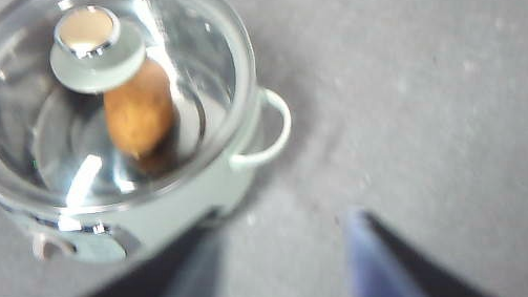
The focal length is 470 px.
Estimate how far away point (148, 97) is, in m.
0.416
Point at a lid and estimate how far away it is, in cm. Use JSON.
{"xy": [106, 85], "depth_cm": 35.2}
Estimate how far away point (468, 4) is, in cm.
62.0
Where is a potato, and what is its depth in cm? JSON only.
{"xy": [139, 106], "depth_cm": 41.0}
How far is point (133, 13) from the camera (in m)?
0.454
